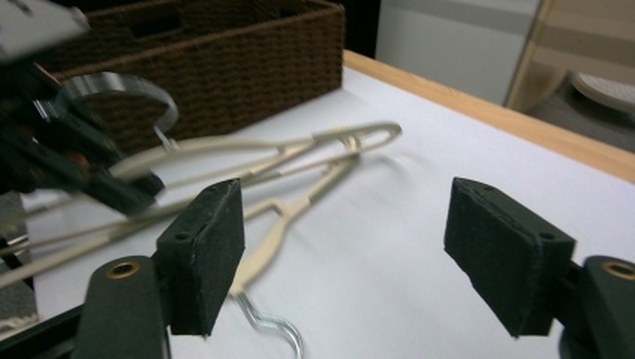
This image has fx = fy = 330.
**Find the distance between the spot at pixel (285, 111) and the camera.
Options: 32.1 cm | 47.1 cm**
47.1 cm

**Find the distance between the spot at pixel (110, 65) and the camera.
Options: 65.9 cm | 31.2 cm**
31.2 cm

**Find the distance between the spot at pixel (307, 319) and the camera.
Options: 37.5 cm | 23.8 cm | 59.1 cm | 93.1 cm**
23.8 cm

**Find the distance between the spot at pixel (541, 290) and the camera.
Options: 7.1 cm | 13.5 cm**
7.1 cm

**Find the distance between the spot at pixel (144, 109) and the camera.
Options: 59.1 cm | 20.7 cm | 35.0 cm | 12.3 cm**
35.0 cm

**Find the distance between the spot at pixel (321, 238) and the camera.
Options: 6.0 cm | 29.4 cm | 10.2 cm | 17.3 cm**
29.4 cm

